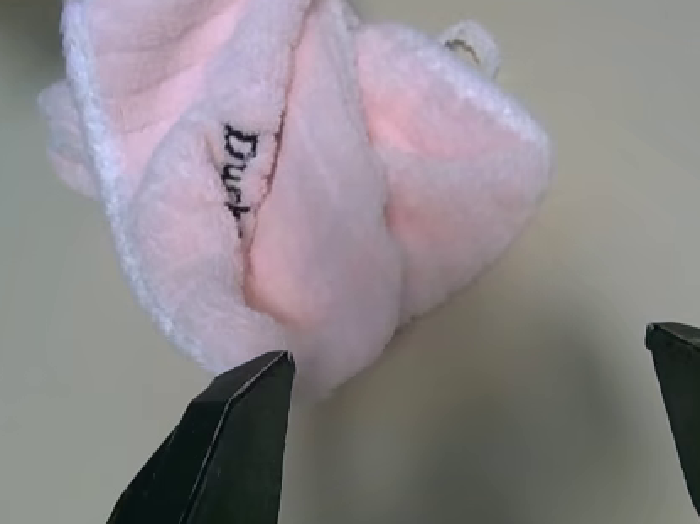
| distance the point at (543, 263) to the pink towel at (297, 159) | 8.4 centimetres |
| est. distance the point at (449, 369) to the point at (574, 327) | 3.9 centimetres |
| farther from lens, the pink towel at (297, 159) or the point at (631, 5) | The point at (631, 5) |
| the point at (631, 5)–the point at (32, 66) distance | 25.2 centimetres |
| the point at (543, 263) observed depth | 20.7 centimetres |
| less depth (the point at (32, 66) vs the point at (63, 460)) | The point at (63, 460) |
| the point at (449, 369) depth | 19.0 centimetres |
| depth to the point at (468, 218) | 19.2 centimetres |
